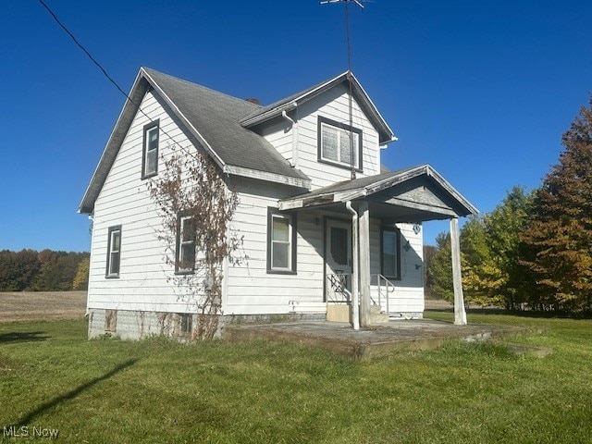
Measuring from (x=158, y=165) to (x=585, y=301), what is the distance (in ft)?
73.1

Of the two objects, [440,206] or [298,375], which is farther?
[440,206]

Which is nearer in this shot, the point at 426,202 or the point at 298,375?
the point at 298,375

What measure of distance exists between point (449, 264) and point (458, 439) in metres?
35.6

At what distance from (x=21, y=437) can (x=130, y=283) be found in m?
9.99

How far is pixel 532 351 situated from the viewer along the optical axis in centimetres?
868

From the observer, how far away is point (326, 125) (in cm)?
1416

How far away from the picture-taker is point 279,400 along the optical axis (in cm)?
584

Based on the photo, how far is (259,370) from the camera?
7.18 meters

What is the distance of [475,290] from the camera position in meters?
33.0

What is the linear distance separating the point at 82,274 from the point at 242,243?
242 feet

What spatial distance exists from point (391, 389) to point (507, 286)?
2754 cm

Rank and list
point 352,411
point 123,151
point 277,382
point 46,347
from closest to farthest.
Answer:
point 352,411
point 277,382
point 46,347
point 123,151

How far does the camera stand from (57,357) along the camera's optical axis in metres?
9.77

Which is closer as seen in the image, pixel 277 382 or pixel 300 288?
pixel 277 382

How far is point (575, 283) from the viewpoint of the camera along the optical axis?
2453cm

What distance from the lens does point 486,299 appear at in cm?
3250

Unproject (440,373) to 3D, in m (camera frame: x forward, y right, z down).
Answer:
(6.98, 1.94, 2.02)

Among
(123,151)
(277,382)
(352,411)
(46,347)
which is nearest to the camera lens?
(352,411)

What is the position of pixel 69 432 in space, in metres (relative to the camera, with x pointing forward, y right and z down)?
(4.91, -2.13, 1.98)

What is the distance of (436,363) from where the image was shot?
751 cm

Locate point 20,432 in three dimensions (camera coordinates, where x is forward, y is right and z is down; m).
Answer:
(4.90, -2.59, 1.98)

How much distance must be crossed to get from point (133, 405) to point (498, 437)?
12.5 ft
